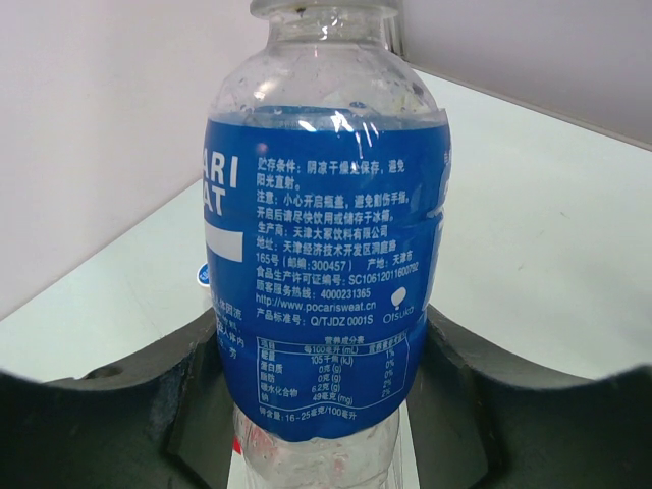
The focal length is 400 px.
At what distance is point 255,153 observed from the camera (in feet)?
0.255

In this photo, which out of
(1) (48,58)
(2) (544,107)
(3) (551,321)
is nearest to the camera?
(3) (551,321)

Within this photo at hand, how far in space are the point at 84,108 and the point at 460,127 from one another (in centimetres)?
59.0

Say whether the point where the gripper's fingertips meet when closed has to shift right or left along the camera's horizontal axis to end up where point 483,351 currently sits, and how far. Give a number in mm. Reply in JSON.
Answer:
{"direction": "right", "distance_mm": 36}

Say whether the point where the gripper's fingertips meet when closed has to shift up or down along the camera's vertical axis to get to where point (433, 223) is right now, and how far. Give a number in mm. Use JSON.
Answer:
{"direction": "up", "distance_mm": 23}

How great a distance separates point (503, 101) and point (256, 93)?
2.330 ft

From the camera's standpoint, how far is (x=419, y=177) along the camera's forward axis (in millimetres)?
82

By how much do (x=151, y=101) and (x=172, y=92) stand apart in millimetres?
38

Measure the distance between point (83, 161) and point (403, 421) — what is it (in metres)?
0.599

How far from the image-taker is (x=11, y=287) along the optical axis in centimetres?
65.2

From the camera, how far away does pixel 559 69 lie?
0.642 m

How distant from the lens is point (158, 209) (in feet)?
2.426

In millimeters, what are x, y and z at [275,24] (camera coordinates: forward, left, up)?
(91, 12, 51)

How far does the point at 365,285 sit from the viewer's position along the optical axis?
0.083 metres

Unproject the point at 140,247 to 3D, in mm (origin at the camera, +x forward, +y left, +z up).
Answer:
(690, 330, 1)

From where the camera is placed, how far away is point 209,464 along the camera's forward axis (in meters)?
0.094

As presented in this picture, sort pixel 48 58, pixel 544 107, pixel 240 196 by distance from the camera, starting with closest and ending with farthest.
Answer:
pixel 240 196 < pixel 48 58 < pixel 544 107

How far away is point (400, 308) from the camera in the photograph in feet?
0.293

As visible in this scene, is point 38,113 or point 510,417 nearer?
point 510,417

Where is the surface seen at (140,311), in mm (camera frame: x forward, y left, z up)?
(604, 289, -97)

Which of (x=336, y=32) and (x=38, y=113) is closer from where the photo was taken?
(x=336, y=32)

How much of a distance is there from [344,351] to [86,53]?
2.120 ft

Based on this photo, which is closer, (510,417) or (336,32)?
(510,417)

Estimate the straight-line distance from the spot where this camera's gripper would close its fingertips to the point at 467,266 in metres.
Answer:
0.403

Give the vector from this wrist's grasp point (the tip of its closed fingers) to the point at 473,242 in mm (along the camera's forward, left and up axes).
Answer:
(379, -193, 24)

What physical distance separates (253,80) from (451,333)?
0.076 metres

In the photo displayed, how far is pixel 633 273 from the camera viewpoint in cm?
45.4
